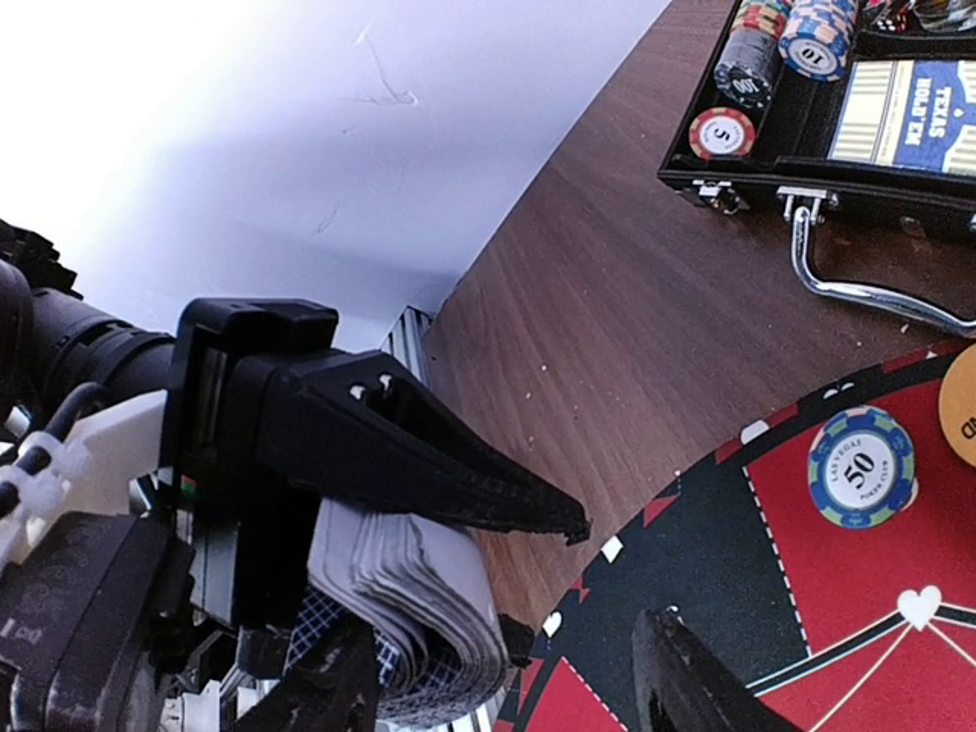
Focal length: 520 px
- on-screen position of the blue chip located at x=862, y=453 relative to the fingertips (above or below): Above.
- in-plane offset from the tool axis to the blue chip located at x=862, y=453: Right 12.3 cm / up 0.1 cm.
